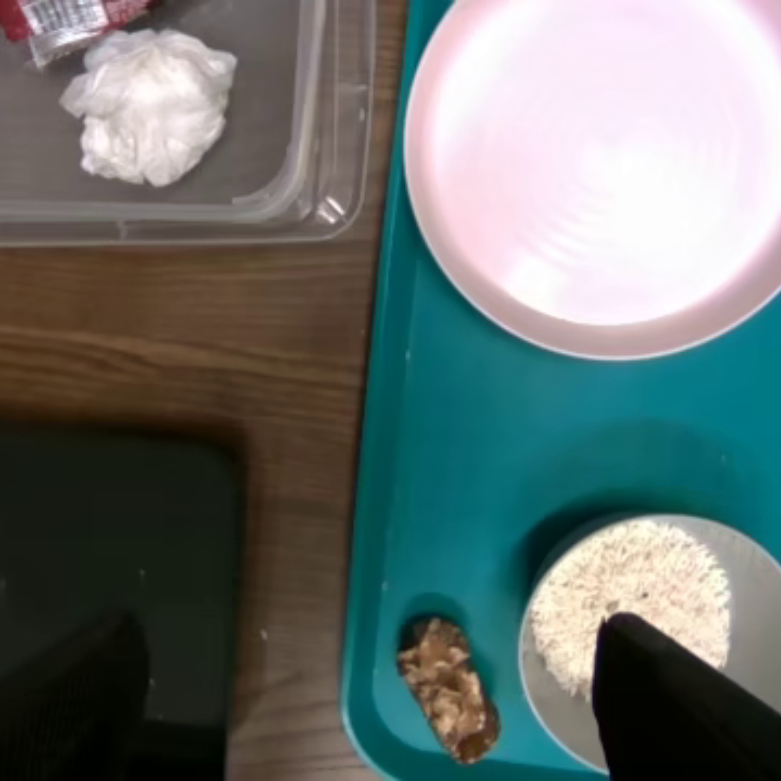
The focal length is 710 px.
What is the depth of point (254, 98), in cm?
32.7
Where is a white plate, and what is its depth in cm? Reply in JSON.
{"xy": [628, 122], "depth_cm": 31.7}
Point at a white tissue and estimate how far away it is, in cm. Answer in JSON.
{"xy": [146, 96], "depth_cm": 29.4}
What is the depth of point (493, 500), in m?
0.34
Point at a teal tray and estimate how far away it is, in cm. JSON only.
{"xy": [773, 432], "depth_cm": 33.0}
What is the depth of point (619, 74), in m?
0.31
